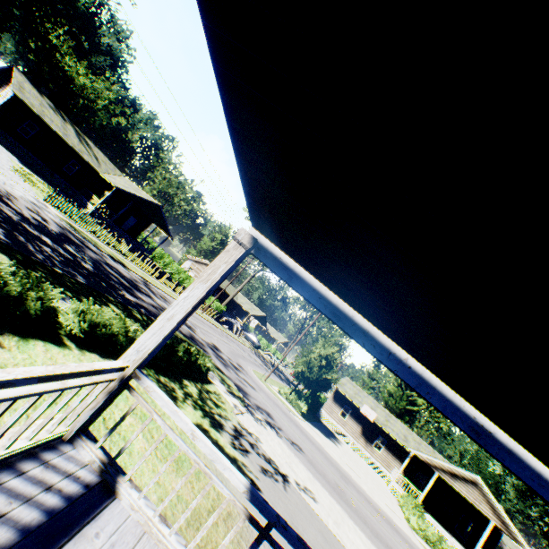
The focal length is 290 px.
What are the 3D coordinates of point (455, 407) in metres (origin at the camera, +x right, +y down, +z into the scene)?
(2.21, 1.62, 3.52)

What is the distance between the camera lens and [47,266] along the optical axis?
10078mm

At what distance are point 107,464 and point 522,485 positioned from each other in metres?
63.7

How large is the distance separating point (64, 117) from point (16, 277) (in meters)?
37.7

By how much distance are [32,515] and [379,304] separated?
3.70m

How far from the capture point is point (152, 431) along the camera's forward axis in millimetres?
6807

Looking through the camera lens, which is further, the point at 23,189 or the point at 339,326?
the point at 23,189

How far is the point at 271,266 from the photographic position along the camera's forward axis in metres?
4.02

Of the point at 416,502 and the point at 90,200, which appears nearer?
the point at 416,502

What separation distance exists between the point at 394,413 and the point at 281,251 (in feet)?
167

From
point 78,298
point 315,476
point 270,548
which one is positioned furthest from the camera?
point 315,476

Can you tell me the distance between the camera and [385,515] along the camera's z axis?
18269 millimetres

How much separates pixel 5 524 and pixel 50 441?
98 cm

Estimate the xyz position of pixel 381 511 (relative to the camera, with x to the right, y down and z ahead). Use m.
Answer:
(6.70, 14.90, 18.17)

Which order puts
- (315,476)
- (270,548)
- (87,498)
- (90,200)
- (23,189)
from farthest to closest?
(90,200) > (23,189) > (315,476) > (270,548) > (87,498)

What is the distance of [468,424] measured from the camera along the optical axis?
3467 millimetres

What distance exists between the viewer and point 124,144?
76.4 meters

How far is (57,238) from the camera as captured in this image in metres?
14.5

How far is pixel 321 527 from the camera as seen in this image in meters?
9.54

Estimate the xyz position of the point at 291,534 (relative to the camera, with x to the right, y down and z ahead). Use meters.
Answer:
(0.19, 2.86, 3.20)

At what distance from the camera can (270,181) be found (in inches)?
99.2

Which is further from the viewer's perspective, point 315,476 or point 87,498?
point 315,476

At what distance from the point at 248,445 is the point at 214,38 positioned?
11878 millimetres
